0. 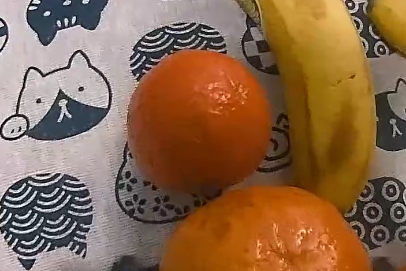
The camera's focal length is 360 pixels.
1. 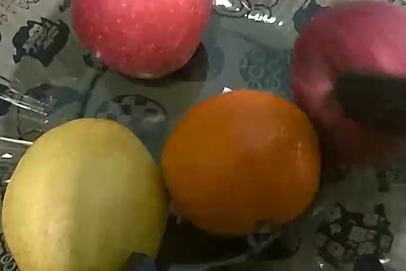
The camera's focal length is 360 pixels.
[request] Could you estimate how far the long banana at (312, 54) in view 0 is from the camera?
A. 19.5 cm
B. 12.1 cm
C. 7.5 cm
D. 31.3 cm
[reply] B
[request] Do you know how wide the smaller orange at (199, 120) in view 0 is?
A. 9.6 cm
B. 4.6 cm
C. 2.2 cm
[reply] B
